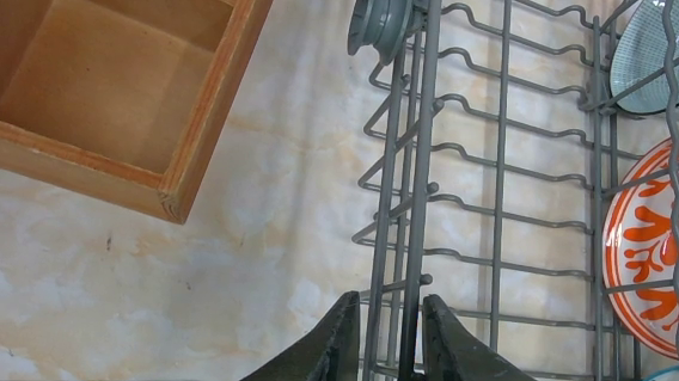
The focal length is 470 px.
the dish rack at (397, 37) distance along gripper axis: 8.4 centimetres
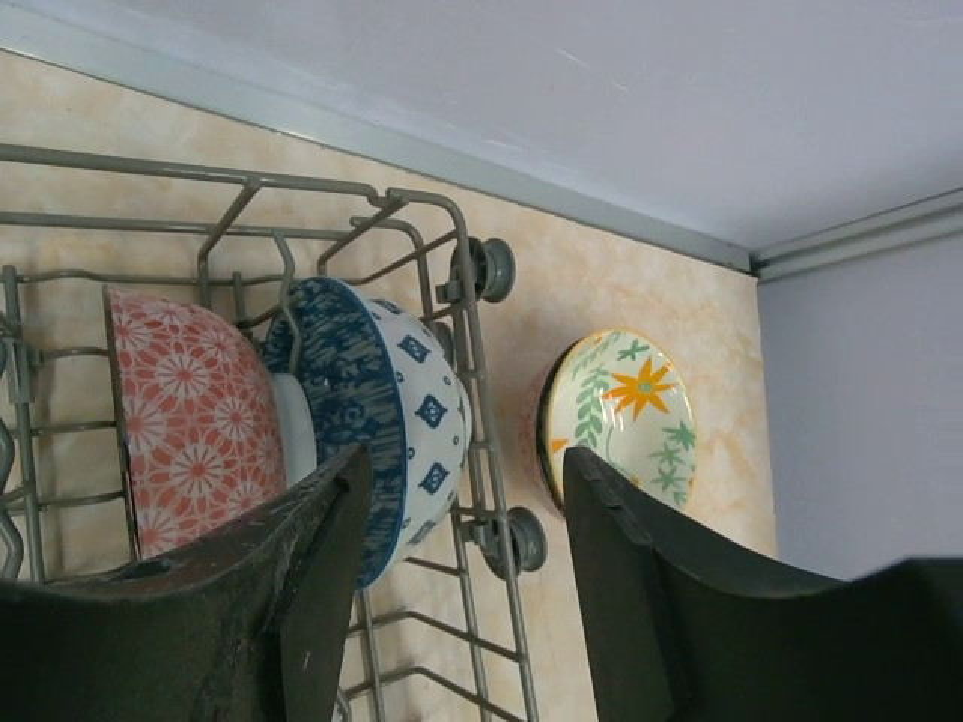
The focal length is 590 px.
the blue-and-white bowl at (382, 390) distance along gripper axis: 3.2 centimetres
